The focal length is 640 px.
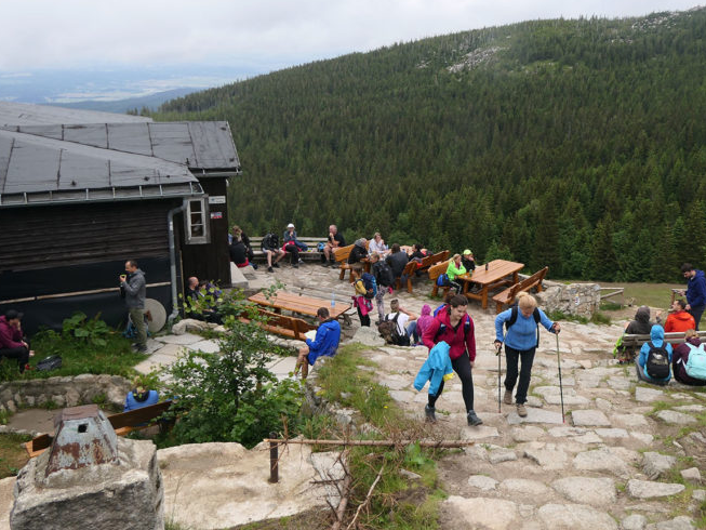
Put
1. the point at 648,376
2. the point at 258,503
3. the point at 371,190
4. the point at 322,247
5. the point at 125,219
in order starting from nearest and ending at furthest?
the point at 258,503 < the point at 648,376 < the point at 125,219 < the point at 322,247 < the point at 371,190

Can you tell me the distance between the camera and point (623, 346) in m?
9.61

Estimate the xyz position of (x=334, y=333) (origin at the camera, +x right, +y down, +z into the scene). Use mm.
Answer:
(-244, 940, 8829)

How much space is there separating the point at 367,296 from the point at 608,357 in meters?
5.46

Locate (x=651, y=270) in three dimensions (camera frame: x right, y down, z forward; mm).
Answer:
(15803, 308, 33348)

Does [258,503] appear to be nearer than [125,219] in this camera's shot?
Yes

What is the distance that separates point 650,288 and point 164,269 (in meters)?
14.3

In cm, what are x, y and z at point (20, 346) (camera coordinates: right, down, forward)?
(-477, 117, 946)

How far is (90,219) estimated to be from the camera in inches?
437

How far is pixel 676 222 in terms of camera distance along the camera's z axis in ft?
117

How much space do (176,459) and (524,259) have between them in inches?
1284

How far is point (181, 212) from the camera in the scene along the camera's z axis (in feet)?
44.3

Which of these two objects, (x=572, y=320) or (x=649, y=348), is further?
(x=572, y=320)

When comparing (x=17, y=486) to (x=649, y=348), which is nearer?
(x=17, y=486)

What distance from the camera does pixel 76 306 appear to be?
1122 centimetres

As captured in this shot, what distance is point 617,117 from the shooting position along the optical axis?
196 feet

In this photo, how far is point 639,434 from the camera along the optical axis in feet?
21.8

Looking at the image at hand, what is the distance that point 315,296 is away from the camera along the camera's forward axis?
16001mm

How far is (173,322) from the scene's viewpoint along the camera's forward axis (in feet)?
39.2

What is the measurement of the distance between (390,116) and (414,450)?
6767 cm

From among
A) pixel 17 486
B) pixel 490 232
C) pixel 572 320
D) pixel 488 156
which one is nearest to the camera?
pixel 17 486

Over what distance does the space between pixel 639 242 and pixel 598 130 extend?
1023 inches

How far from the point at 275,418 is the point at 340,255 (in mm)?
12143
